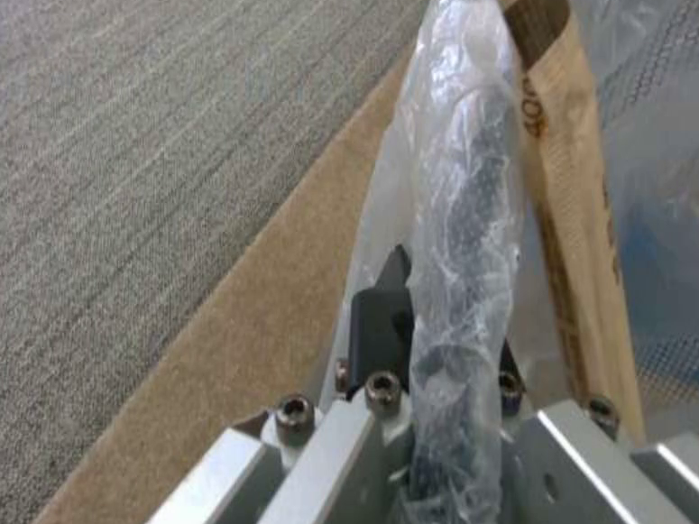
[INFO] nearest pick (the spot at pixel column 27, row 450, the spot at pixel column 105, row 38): the spot at pixel column 27, row 450
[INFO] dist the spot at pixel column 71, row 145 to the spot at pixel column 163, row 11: 10.2 inches
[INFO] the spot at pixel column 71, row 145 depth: 21.9 inches
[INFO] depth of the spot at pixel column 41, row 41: 26.1 inches
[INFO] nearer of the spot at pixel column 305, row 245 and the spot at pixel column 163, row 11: the spot at pixel column 305, row 245
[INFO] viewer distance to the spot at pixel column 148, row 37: 26.9 inches
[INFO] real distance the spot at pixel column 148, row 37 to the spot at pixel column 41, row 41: 5.7 inches
